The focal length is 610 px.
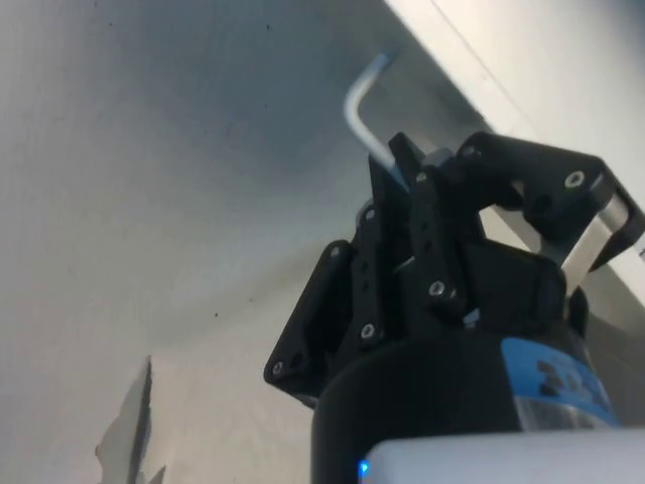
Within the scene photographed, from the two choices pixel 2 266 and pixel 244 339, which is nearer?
pixel 2 266

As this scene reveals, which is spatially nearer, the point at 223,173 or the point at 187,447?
the point at 223,173

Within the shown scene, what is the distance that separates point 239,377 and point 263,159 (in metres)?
0.207

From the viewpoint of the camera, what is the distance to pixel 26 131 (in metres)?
0.465

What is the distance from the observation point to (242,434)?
0.599 metres

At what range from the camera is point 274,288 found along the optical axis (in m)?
0.559

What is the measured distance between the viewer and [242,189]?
1.713 ft

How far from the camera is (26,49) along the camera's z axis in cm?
44.8

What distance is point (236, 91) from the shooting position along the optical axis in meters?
0.496

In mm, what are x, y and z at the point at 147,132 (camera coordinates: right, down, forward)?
(-140, -95, 488)

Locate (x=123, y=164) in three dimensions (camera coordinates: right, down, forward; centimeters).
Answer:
(-16.0, -7.0, 49.1)

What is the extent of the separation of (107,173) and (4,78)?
9.7cm

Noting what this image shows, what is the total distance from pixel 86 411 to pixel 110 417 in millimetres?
22

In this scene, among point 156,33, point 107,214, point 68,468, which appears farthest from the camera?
point 68,468

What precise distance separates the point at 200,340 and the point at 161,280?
6.7 centimetres

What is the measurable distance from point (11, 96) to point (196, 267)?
0.627 ft

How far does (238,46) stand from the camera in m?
0.486

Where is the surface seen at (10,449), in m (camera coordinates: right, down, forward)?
(-0.276, 0.172, 0.542)

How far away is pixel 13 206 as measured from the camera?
0.479 meters

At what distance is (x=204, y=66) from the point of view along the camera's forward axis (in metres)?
0.483

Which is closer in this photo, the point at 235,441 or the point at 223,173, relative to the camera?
the point at 223,173

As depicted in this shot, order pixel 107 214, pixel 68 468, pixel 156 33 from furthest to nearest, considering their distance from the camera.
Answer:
pixel 68 468 > pixel 107 214 > pixel 156 33

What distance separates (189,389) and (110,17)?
0.322 metres
